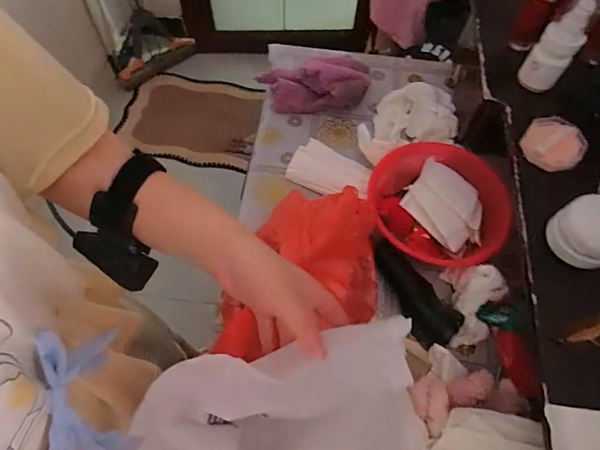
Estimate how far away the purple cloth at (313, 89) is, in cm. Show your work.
Edges: (258, 81), (368, 70)
True size ≈ 17.0 cm
Size in the image = √((368 − 258)² + (81 − 70)²) = 111 px
Focal length ≈ 420 px
Depth = focal length × true size ÷ size in the image = 420 × 17.0 ÷ 111 = 64.3 cm
